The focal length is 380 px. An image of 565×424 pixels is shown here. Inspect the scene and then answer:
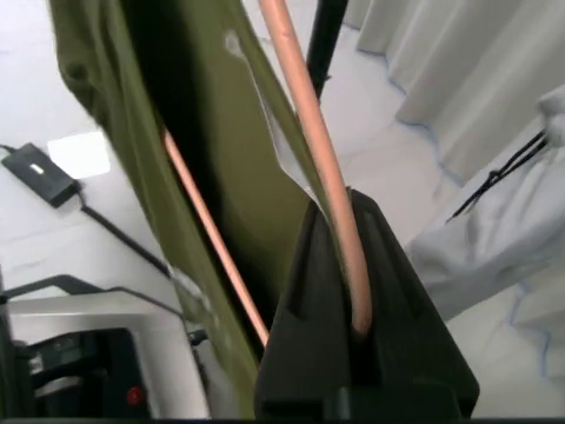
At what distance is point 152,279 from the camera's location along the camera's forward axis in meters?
1.096

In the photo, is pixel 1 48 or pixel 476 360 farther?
pixel 1 48

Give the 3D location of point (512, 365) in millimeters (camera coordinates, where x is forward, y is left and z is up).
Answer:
(1110, -704, -471)

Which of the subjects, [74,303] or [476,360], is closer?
[74,303]

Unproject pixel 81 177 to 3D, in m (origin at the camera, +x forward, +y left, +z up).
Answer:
(1.200, 0.610, 0.107)

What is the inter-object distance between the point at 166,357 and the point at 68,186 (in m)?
0.618

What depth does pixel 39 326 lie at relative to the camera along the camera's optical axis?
2.568 feet

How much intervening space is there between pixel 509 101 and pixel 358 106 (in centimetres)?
57.0

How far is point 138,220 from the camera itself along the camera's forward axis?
1164 millimetres

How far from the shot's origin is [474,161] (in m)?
1.244

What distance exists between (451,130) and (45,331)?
1.327m

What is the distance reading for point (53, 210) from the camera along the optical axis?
1.137 meters

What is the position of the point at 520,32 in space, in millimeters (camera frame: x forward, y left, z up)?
(967, -639, 482)

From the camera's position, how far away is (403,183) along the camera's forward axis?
1.358m

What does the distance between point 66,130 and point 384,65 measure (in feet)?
4.063

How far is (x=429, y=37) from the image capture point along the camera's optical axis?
4.246 ft

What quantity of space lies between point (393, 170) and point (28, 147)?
1.172 metres

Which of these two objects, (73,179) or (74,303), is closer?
(74,303)

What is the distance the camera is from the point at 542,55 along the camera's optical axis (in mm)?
917

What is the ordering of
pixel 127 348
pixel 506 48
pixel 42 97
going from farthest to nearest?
pixel 42 97, pixel 506 48, pixel 127 348

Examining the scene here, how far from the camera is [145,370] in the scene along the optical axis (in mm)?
809

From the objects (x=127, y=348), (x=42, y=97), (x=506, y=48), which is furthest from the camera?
(x=42, y=97)

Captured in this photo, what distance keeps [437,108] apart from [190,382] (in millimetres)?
1199
